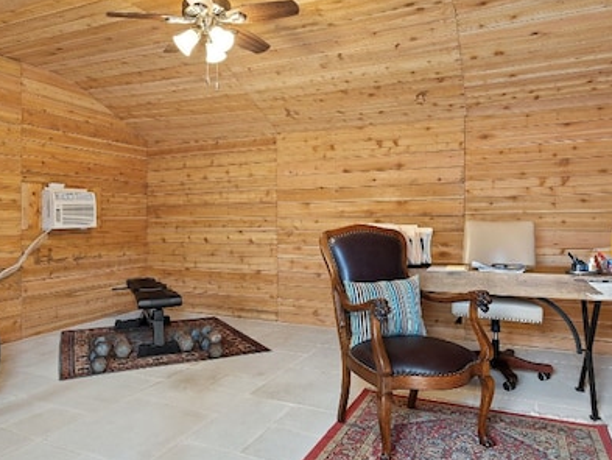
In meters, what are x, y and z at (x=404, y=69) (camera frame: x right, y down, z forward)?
(0.78, -1.30, 3.95)

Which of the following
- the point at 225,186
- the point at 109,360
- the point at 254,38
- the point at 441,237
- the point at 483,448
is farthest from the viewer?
the point at 225,186

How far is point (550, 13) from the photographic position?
10.4 ft

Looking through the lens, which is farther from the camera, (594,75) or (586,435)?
(594,75)

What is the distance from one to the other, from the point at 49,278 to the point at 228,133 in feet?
7.99

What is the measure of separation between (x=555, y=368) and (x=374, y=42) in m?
2.83

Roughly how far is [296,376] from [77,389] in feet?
4.97

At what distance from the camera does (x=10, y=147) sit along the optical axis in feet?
14.0

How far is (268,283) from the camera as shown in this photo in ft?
17.6

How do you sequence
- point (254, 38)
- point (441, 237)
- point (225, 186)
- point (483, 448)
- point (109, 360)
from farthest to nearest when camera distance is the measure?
point (225, 186) > point (441, 237) > point (109, 360) > point (254, 38) > point (483, 448)

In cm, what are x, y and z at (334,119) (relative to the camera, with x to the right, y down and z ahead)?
(27, -112, 487)

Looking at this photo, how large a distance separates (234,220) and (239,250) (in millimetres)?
349

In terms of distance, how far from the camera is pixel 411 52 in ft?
12.3

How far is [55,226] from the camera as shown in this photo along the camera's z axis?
454 centimetres

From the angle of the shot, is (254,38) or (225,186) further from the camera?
(225,186)

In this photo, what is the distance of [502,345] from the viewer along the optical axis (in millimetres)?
4410

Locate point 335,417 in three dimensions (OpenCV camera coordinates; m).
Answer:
(0.16, 1.08, 2.80)

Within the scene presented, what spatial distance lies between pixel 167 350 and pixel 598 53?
397 cm

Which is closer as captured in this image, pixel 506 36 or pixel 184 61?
pixel 506 36

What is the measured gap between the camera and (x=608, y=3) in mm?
3066

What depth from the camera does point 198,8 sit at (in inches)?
106

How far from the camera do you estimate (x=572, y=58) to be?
3.61 meters

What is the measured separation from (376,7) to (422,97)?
4.04ft
